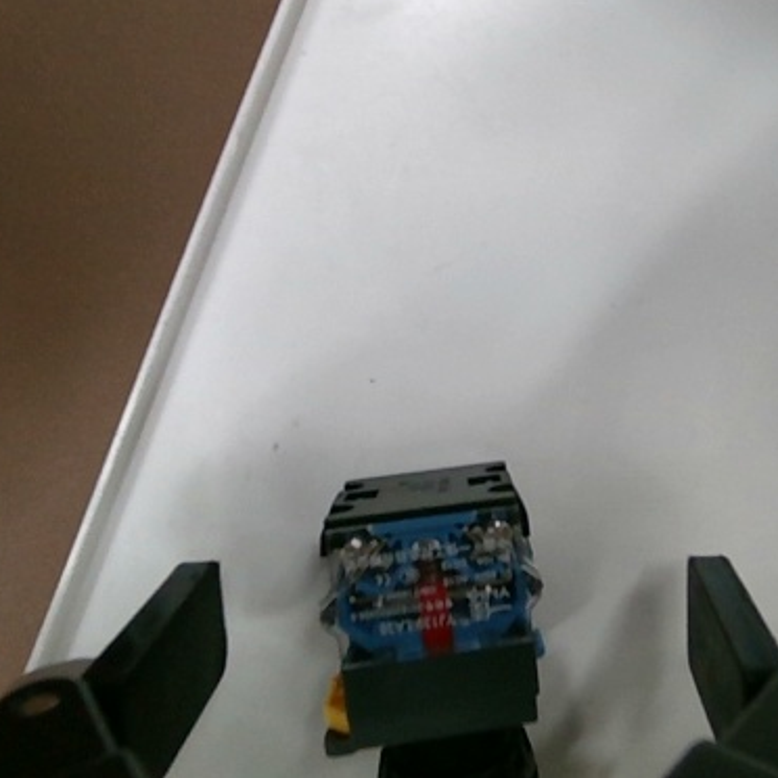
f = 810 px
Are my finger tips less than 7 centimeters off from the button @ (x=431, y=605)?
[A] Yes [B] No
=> [A]
